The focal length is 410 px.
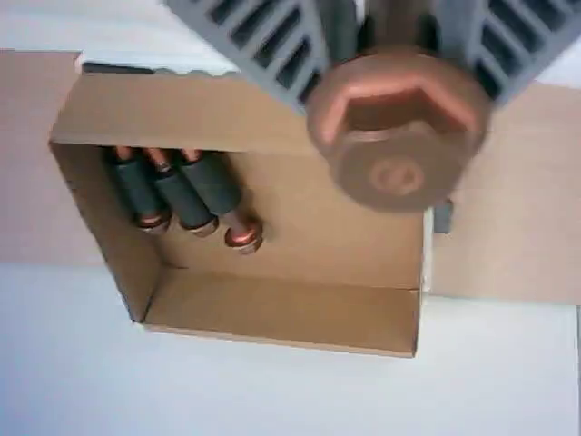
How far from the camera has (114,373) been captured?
0.900 feet

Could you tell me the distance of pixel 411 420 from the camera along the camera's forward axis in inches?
11.70

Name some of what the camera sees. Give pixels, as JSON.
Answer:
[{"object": "bolt", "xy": [395, 136]}]
